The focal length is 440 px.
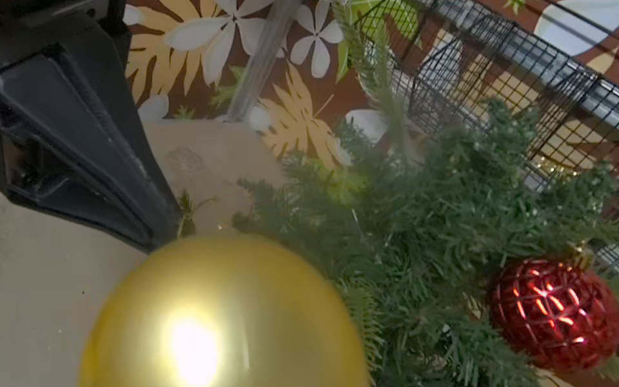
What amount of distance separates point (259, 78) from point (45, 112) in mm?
843

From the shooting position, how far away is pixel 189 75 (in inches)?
33.06

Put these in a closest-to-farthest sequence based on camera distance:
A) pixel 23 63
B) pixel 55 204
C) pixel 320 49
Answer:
1. pixel 23 63
2. pixel 55 204
3. pixel 320 49

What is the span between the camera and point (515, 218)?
0.267m

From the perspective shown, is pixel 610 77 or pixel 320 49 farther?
pixel 320 49

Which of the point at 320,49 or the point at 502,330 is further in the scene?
the point at 320,49

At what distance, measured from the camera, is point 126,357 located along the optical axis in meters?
0.068

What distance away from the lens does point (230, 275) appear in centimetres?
7.5

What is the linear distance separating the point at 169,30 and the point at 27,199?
2.194ft

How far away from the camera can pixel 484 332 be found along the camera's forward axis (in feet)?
0.838

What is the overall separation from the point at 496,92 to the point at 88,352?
655 mm

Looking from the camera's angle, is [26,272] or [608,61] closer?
[26,272]

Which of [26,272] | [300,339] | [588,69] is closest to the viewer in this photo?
[300,339]

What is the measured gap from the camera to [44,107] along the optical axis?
0.123 m

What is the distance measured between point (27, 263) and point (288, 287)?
51.0 cm

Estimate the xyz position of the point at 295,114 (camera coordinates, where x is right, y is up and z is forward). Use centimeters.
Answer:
(-3.5, 15.3, 89.8)

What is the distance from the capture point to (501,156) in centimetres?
27.3

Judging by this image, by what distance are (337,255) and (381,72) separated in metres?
0.117

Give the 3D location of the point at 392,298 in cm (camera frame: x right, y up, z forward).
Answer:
(4.7, -5.9, 29.0)

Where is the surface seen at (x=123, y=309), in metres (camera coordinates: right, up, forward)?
(-0.033, -0.019, 0.072)

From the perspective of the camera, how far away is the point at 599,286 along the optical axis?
24.6 cm

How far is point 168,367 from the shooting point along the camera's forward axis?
0.217 feet
